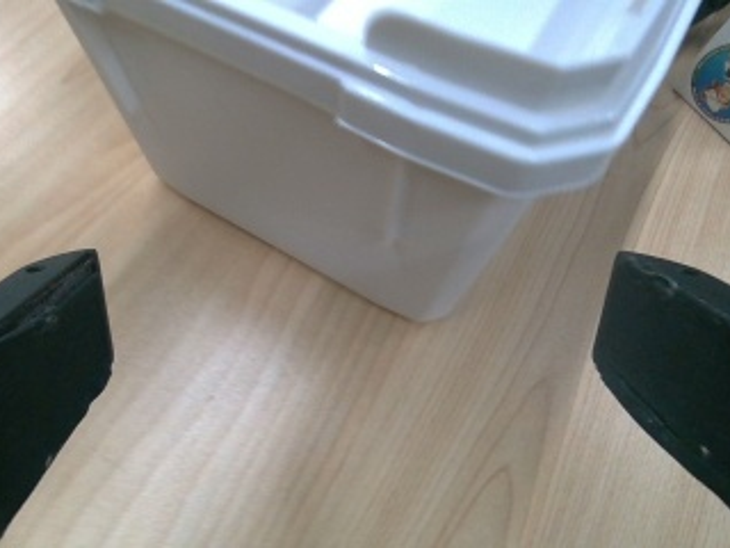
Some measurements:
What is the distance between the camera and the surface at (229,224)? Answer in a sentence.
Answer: The distance from the camera to the surface at (229,224) is 232 mm.
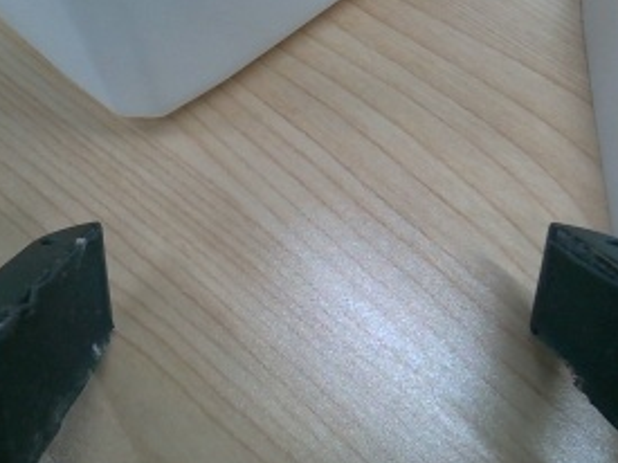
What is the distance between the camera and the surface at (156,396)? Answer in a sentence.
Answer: The distance from the camera to the surface at (156,396) is 93 mm.
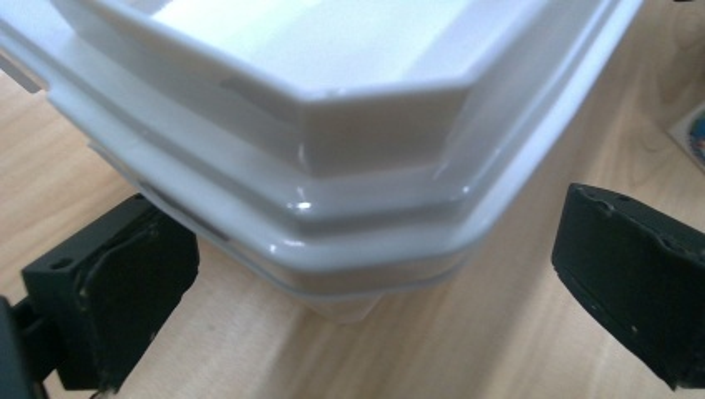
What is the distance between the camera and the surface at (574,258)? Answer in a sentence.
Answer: The distance from the camera to the surface at (574,258) is 78 mm.
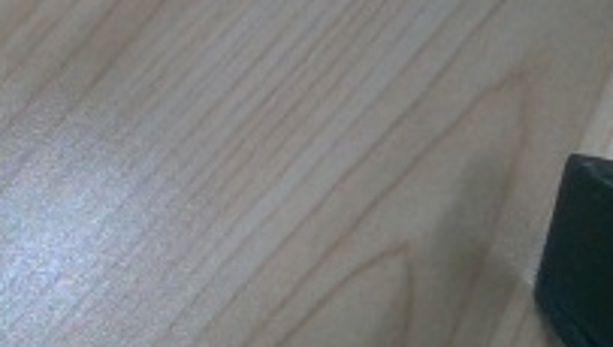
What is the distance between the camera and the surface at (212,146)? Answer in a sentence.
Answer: The distance from the camera to the surface at (212,146) is 107 mm.
